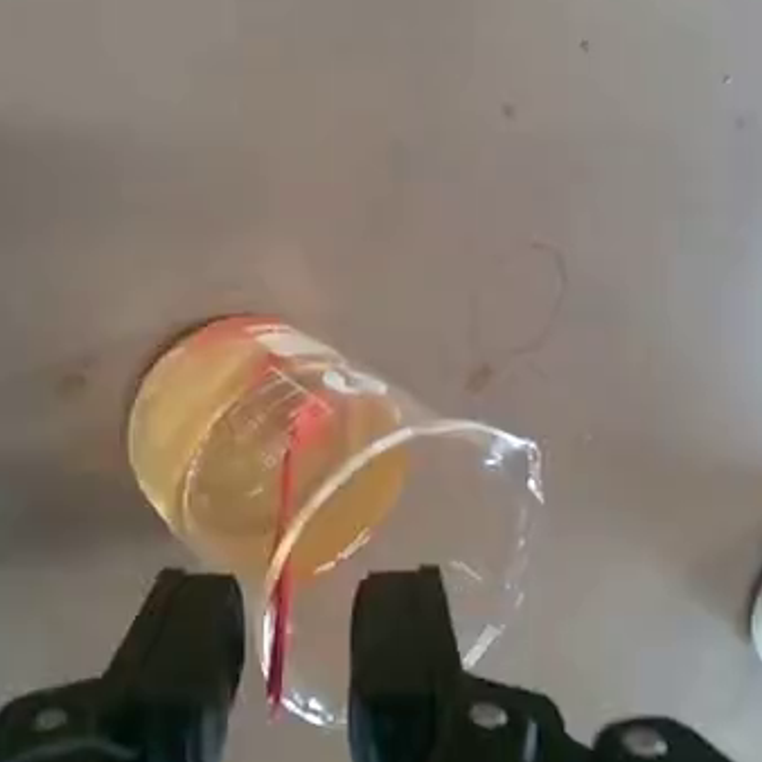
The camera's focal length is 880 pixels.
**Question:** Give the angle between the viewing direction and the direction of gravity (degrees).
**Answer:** 40 degrees

